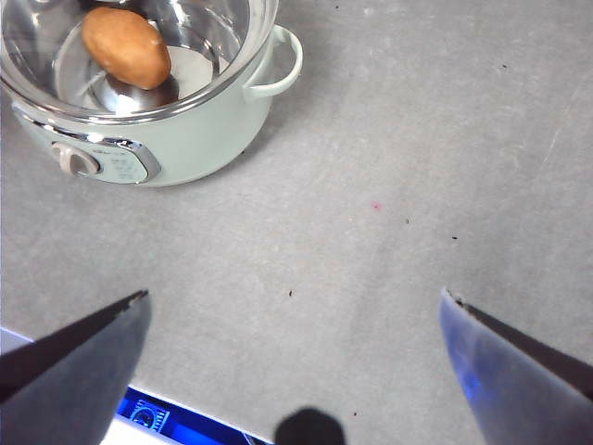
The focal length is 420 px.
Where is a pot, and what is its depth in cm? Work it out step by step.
Pixel: (107, 130)
Opposite edges: (8, 93), (279, 93)
Size in pixels = 279 − 8 = 271 px
Real size ≈ 20.7 cm
Depth = focal length × real size ÷ size in pixels = 420 × 20.7 ÷ 271 = 32.1 cm
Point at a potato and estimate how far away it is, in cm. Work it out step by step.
Pixel: (122, 42)
Opposite edges: (104, 70), (148, 23)
Size in pixels = √((148 − 104)² + (70 − 23)²) = 64 px
Real size ≈ 5.9 cm
Depth = focal length × real size ÷ size in pixels = 420 × 5.9 ÷ 64 = 38.7 cm
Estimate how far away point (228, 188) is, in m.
0.45
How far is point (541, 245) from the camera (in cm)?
45.9
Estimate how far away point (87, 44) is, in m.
0.38
